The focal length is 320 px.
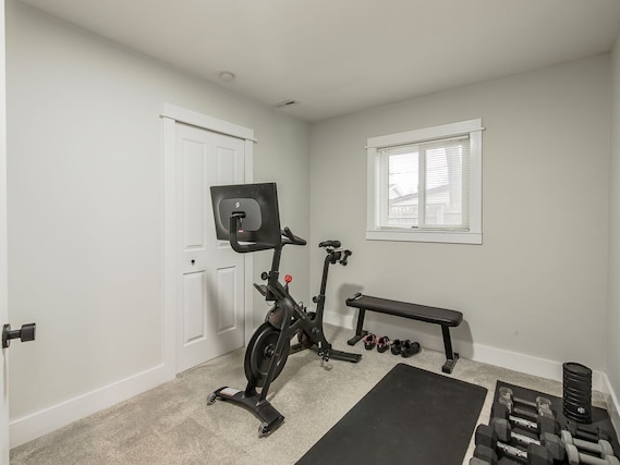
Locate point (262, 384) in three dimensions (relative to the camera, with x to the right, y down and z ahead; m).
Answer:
(-0.34, 1.09, 2.25)

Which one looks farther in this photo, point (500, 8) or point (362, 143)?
point (362, 143)

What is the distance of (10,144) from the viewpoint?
5.85ft

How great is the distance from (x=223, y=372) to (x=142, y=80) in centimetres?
240

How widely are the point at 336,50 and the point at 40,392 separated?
2967mm

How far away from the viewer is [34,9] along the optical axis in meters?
1.87

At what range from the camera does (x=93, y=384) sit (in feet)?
7.01

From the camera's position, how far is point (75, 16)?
6.41ft

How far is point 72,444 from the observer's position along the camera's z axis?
1.82 meters

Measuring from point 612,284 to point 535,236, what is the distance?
590 millimetres

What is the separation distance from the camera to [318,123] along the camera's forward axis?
397cm

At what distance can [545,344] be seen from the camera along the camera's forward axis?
2.61 m

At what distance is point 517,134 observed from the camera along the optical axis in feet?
8.88

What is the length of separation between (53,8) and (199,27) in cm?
82

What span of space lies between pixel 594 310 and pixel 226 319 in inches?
121

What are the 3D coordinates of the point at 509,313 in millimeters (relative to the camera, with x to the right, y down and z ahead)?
(1743, 703, 2759)

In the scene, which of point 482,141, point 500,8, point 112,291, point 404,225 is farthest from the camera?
point 404,225

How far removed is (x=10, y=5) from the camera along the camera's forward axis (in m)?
1.79

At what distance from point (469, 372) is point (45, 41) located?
3837 millimetres

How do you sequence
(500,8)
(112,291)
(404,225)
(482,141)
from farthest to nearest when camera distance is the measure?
(404,225)
(482,141)
(112,291)
(500,8)

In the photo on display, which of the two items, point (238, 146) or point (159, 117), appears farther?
point (238, 146)

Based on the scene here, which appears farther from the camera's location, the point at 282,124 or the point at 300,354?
the point at 282,124

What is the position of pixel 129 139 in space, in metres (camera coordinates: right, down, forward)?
(-1.31, -0.67, 2.29)
